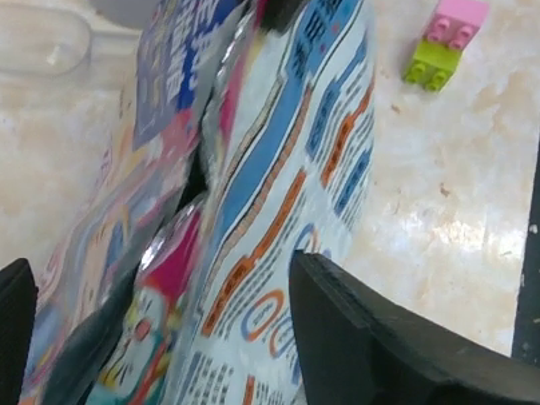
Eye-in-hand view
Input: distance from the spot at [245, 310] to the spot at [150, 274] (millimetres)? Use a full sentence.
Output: A straight line from the spot at [245, 310] to the spot at [150, 274] would be 107 millimetres long.
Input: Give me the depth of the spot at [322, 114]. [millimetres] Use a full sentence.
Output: The distance between the lens and the spot at [322, 114] is 216 millimetres.
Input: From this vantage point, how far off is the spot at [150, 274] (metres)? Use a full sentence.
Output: The estimated depth of the spot at [150, 274] from the camera is 0.114 metres.
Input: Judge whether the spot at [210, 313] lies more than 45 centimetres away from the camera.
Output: no
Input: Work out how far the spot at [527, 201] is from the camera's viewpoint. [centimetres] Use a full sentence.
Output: Relative to the camera, the spot at [527, 201] sits at a depth of 46.0 centimetres.
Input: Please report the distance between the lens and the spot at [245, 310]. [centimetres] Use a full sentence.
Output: The camera sees the spot at [245, 310] at a depth of 21.7 centimetres.
